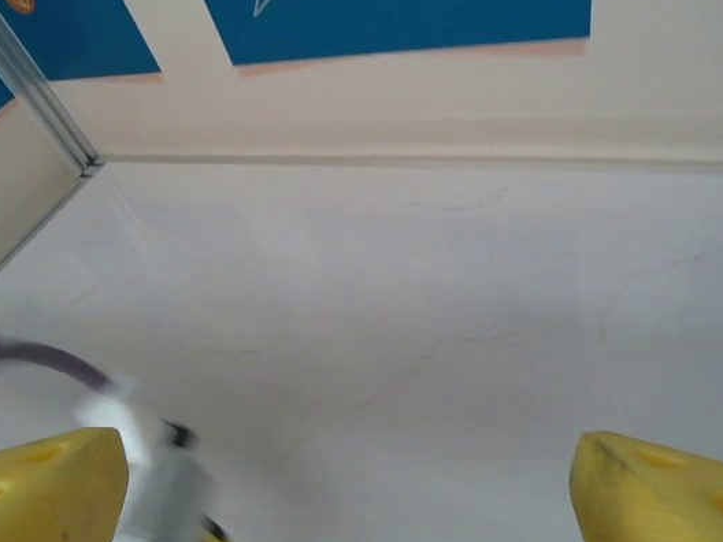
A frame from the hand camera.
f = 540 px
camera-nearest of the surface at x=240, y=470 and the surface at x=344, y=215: the surface at x=240, y=470
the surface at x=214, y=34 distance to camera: 653 millimeters
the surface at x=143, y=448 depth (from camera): 196 millimeters
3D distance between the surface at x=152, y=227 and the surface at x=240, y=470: 391 millimeters
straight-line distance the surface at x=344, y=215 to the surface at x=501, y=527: 367 millimeters
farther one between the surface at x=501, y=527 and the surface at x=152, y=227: the surface at x=152, y=227
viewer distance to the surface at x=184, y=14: 646 millimeters
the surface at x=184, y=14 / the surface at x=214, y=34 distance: 43 millimeters
